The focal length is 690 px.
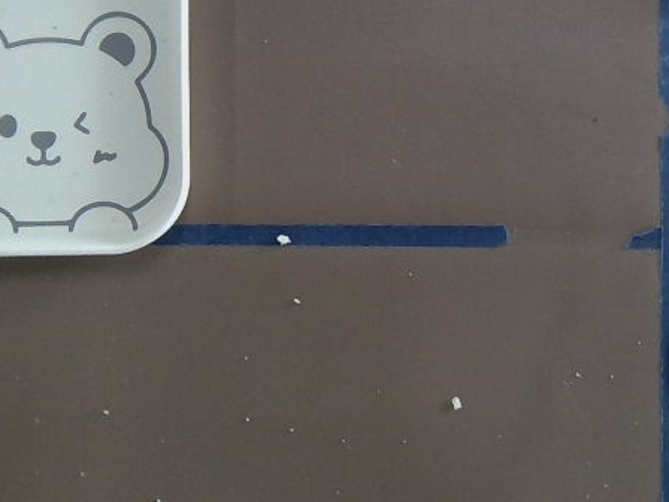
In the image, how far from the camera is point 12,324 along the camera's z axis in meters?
0.335

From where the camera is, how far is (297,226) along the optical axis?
316 mm

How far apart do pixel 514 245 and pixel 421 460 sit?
104 millimetres

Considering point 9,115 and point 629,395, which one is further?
point 9,115

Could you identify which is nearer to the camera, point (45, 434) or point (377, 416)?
point (377, 416)

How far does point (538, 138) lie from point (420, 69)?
62 mm

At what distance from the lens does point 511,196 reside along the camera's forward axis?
303 mm

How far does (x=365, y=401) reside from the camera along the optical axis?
1.026 feet

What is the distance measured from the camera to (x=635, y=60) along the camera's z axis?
11.63 inches

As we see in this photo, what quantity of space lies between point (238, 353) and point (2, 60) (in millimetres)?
177

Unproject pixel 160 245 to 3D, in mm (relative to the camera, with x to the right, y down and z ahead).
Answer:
(-80, -3, 325)

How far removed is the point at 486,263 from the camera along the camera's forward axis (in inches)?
12.01

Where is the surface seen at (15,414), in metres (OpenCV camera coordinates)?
(-0.146, 0.075, 0.335)

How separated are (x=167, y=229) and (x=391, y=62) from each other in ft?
0.414

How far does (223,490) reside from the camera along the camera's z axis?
32.1 cm

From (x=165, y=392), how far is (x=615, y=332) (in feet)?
0.670

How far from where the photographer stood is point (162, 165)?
0.323 meters

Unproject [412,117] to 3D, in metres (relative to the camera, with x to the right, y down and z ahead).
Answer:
(0.036, -0.061, 0.309)

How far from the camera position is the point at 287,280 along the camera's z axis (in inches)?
12.49

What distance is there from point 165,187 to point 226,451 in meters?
0.123
